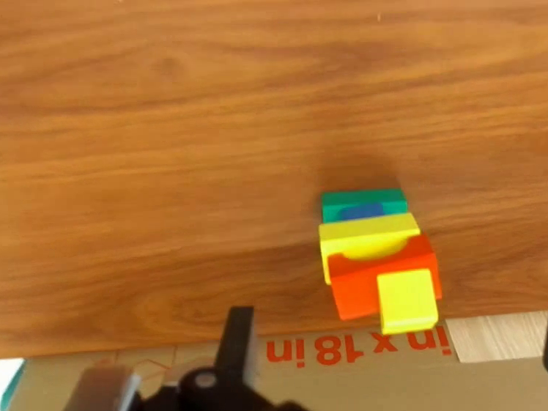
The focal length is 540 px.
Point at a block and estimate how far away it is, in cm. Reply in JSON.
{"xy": [405, 286], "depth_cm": 31.4}
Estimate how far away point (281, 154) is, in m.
0.391
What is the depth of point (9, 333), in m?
0.460
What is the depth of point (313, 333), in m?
0.479
